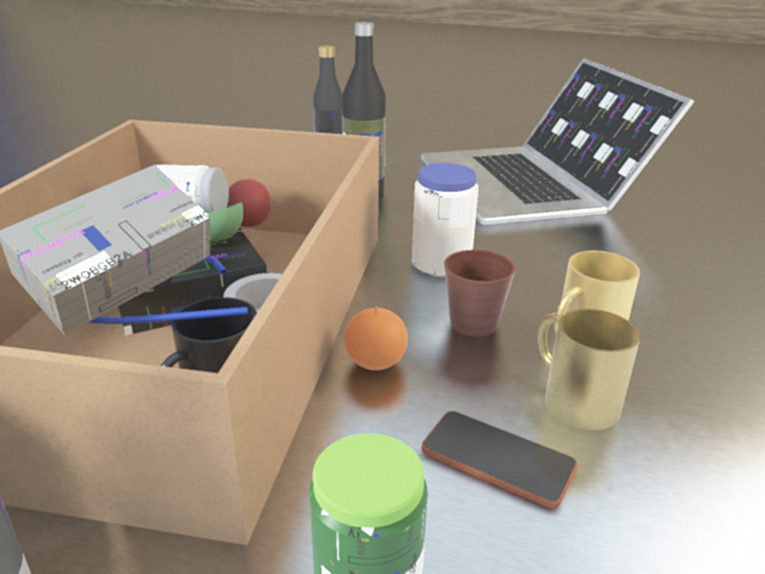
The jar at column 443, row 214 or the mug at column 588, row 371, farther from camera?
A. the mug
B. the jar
B.
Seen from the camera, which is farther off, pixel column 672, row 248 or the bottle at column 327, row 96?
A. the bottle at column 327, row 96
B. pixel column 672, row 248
A.
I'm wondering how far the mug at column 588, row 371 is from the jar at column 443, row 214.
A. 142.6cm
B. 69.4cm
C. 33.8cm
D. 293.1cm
C.
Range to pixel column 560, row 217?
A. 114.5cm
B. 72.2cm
A.
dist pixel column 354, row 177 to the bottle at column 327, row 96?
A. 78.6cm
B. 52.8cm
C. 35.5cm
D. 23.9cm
B.
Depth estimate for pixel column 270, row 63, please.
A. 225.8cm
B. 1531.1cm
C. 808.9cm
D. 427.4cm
A.
